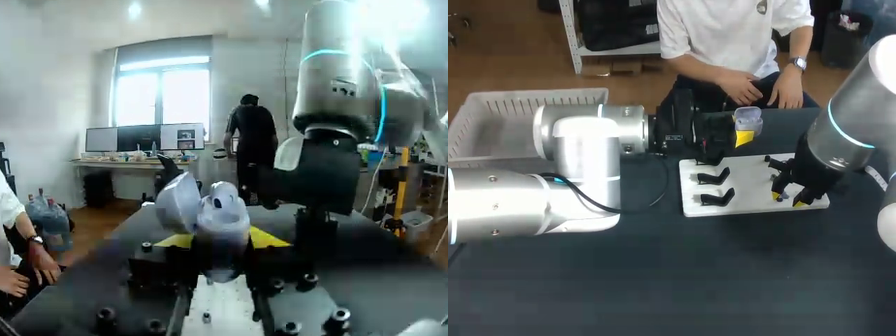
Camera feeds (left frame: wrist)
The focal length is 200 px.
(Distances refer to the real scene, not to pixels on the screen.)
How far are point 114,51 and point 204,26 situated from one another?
63.69 inches

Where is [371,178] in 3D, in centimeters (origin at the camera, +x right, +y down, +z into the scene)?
(118.9, 11.3, 133.1)

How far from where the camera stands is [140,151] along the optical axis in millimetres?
2221

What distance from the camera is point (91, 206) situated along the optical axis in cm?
256.9

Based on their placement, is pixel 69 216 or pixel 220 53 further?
pixel 220 53

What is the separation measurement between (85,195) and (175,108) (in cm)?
192.6

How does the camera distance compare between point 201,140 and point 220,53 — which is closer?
point 201,140

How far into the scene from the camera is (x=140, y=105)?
2888mm

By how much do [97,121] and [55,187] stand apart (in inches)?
51.44

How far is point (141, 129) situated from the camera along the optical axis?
246.6 centimetres

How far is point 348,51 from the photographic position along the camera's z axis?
155mm

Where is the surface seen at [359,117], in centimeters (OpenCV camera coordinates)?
(12.6, -4.4, 15.5)

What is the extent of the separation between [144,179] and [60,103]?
5.482ft

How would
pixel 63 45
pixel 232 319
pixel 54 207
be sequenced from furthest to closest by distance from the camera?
pixel 63 45 > pixel 54 207 > pixel 232 319

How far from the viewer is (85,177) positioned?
2.534 m

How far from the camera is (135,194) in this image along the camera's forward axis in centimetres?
289.4

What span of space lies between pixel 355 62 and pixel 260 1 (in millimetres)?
2528

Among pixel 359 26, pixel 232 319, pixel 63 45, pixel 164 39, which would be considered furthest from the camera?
pixel 164 39

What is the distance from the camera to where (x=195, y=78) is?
9.246 ft

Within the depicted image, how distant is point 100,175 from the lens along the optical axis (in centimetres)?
265.8

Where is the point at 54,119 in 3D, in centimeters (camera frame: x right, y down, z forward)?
(-215.6, -56.1, 187.8)

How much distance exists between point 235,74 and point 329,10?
110.38 inches

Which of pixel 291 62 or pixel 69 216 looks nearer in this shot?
pixel 69 216
